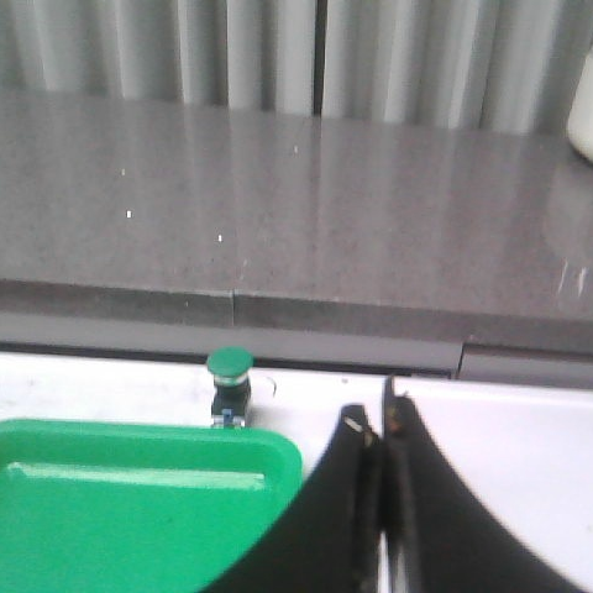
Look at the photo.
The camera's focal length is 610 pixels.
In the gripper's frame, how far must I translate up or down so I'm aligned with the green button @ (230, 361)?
In the tool frame, the vertical correction needed to align with the green button @ (230, 361) is 6.7 in down.
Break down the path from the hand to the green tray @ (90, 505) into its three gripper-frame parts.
It's 8.5 in to the left, 9.9 in down and 10.9 in forward.
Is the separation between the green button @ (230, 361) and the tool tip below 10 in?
no
